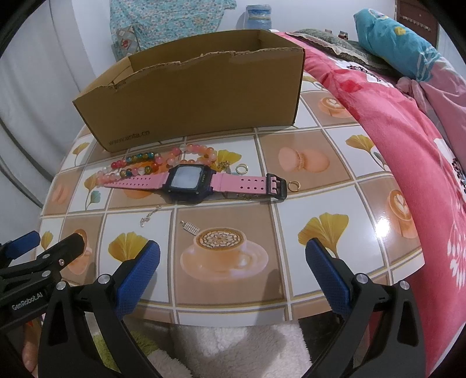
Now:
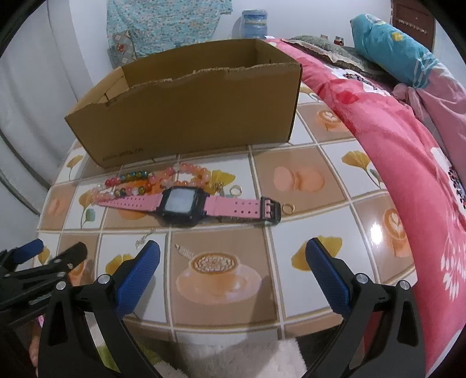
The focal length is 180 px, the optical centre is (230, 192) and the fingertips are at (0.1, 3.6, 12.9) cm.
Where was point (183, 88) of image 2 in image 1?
[190, 71]
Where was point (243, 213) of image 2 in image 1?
[250, 189]
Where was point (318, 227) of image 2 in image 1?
[324, 204]
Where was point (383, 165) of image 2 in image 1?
[387, 150]
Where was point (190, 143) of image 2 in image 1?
[196, 125]
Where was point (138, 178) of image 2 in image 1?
[144, 159]
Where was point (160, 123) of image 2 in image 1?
[168, 104]
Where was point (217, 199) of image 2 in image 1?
[223, 175]
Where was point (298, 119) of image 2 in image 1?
[302, 104]
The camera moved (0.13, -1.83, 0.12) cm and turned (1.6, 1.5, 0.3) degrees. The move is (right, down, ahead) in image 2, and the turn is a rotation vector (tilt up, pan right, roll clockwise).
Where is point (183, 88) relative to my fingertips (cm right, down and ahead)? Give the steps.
Match in image 1: (190, 71)
Lens distortion: too large to triangulate
Depth by eye ≈ 15.5 cm
Right of the camera ≈ -4.7 cm
Down from the camera ≈ -10.5 cm
From the fingertips = (right, down, depth) − fingertips = (-4.7, -10.5, 15.5) − (0.1, 3.6, 12.9) = (-4.8, -14.1, 2.6) cm
Between the fingers? no
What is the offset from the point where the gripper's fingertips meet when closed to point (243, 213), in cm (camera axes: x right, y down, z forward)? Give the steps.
Match in image 1: (250, 189)
Lens distortion: small
With the camera's turn undone = (250, 189) rotated by (-1.6, -1.5, -0.3) degrees = (245, 194)
Shift in y = 194 − 213 = -19 px
Pixels from centre = 194 − 192 = 2 px
Depth = (focal length × move down − pixels from centre × move ahead) / shift = (180 × (-1.83) − 2 × 0.12) / (-19) = (-329.4 − 0.24) / (-19) = -329.64 / (-19) = 17.3 cm
Right of the camera = (x − centre x) × depth / focal length = (243 − 230) × 17.3 / 180 = 1.2 cm
Down from the camera = (y − centre y) × depth / focal length = (213 − 192) × 17.3 / 180 = 2.0 cm
From the fingertips = (right, down, depth) − fingertips = (1.2, 2.0, 17.3) − (0.1, 3.6, 12.9) = (1.1, -1.6, 4.4) cm
Between the fingers? no
